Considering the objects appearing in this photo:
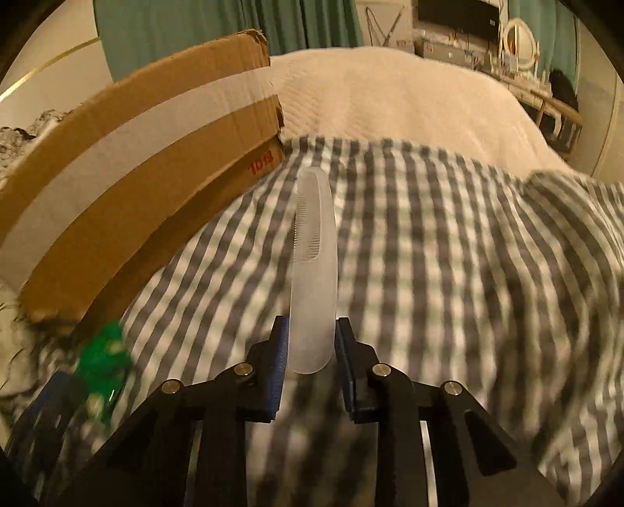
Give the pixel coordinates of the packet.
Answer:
(105,363)

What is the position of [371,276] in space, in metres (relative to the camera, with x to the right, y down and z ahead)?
(0.038, 0.009, 0.151)

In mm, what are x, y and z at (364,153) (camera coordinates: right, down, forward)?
(51, -105, 213)

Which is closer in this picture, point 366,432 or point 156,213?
point 366,432

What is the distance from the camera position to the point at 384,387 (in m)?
0.069

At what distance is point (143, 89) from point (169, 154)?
49 mm

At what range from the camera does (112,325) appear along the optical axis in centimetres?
13.0

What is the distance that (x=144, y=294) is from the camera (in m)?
0.153

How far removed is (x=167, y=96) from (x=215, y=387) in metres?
0.155

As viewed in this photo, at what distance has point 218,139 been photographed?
0.489 feet

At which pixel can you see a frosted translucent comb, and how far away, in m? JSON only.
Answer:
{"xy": [314, 234], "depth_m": 0.150}

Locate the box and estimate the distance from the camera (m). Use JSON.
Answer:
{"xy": [129, 164], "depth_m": 0.101}

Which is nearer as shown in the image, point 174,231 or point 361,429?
point 361,429

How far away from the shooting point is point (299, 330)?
4.82 inches

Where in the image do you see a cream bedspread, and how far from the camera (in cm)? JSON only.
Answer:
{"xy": [390, 98], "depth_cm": 26.5}

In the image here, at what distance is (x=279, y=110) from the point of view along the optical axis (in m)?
0.184

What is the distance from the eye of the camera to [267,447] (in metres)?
0.096

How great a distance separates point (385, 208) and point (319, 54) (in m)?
0.408

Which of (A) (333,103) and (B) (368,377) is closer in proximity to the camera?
(B) (368,377)

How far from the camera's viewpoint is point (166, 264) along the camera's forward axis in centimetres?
16.6

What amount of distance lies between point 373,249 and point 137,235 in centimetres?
16.1
